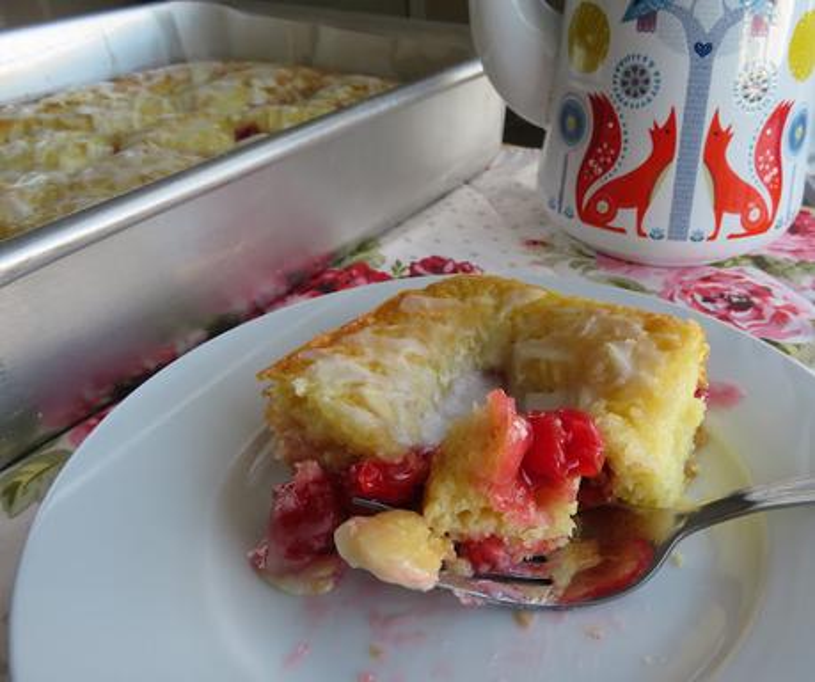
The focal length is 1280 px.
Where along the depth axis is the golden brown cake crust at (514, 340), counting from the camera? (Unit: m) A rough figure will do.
0.25 meters
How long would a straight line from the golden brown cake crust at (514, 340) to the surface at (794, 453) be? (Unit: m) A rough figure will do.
0.06 meters
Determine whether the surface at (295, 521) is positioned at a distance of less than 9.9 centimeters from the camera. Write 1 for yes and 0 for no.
0
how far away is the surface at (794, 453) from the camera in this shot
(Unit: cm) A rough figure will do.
22 centimeters
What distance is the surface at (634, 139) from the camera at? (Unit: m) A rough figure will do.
0.28 meters
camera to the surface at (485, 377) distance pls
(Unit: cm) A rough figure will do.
25 centimeters
